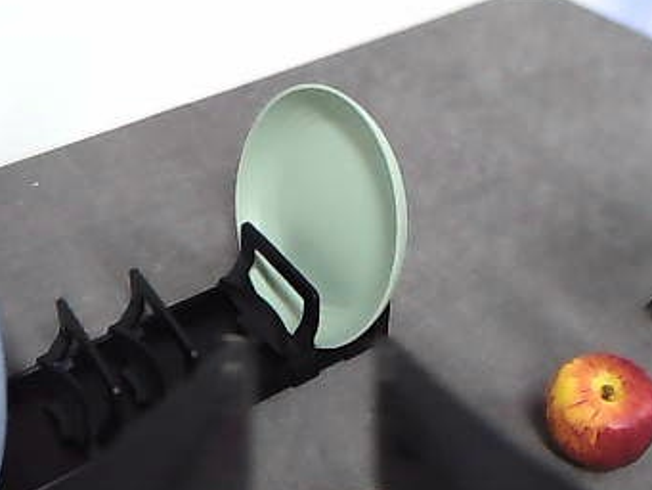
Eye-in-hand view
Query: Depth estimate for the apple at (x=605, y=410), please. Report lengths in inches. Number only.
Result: 22.6
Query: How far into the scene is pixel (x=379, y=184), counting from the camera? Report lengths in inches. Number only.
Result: 24.2
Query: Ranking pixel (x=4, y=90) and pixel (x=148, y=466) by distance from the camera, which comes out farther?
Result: pixel (x=4, y=90)
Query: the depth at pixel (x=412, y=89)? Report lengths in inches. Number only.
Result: 38.7
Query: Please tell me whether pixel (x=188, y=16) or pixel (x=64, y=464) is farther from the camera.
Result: pixel (x=188, y=16)
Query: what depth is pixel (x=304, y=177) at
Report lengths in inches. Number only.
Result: 27.0
